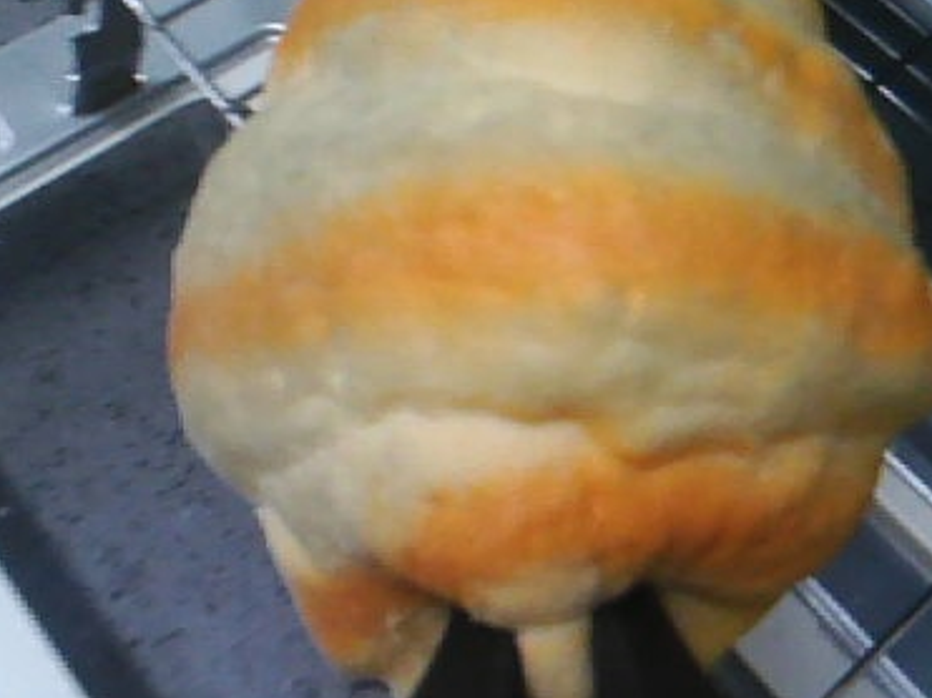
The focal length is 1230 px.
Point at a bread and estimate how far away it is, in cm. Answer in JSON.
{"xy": [561, 315], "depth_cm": 10.2}
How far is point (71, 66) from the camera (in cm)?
25.9
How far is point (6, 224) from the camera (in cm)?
25.0
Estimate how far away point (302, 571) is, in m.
0.12
